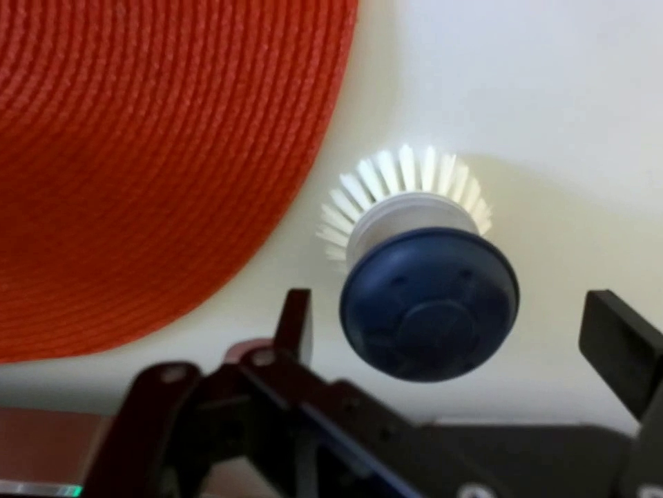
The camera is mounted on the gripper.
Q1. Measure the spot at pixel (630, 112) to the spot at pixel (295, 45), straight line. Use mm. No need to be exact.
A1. 135 mm

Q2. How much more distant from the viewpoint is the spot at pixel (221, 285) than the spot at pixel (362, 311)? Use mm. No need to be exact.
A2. 80 mm

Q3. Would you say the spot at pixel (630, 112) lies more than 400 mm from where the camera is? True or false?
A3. false

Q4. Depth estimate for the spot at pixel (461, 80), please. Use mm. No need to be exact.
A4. 194 mm

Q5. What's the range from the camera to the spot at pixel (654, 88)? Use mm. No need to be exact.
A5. 194 mm

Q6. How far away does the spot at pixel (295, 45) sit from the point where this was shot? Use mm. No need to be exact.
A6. 187 mm

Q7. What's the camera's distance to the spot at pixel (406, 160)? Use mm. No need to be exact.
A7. 203 mm

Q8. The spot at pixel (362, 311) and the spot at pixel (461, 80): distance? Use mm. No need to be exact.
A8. 102 mm

